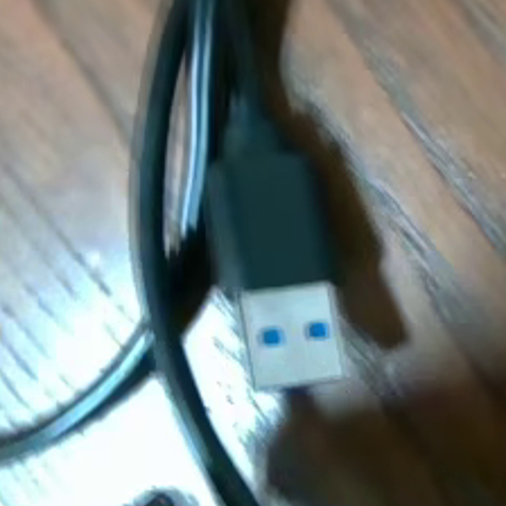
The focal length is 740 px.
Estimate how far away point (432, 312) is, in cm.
10.0
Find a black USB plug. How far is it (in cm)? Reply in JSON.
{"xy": [269, 240], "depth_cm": 9.4}
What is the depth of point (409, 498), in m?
0.104
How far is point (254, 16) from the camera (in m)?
0.101
